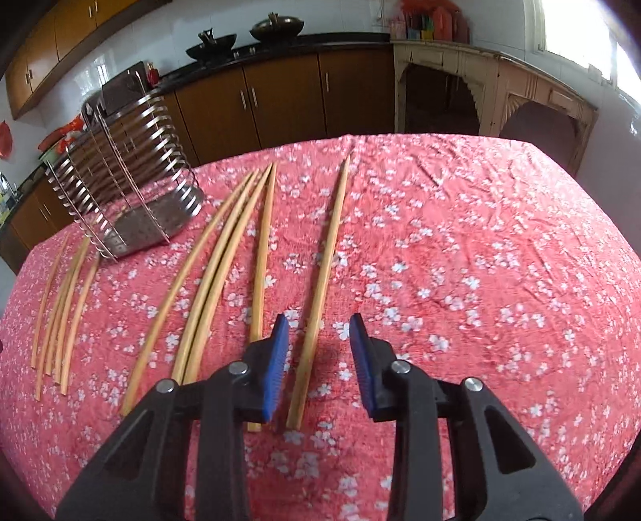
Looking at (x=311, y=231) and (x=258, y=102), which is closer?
(x=311, y=231)

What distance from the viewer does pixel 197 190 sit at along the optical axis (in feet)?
0.738

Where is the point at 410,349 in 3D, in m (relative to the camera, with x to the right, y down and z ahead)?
(0.050, 0.049, 0.124)

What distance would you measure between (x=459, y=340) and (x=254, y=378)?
4.49 inches

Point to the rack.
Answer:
(128, 188)

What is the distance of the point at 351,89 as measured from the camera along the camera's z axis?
3.504ft

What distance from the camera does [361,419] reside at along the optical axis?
0.339 ft

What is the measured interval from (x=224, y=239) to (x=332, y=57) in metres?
1.239

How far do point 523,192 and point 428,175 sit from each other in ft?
0.431

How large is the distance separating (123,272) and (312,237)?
18.9cm

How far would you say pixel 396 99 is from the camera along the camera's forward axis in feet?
3.509

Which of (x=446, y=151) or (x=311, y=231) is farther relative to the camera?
(x=446, y=151)

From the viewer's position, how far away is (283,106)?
1.085 metres

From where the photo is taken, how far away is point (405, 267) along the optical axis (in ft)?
0.525

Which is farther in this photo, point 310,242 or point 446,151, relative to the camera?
point 446,151

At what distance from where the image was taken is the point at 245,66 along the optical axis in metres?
0.876

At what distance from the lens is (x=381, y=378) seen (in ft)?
0.243

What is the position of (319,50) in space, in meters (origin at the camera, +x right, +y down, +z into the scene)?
(0.000, -1.034, 0.876)
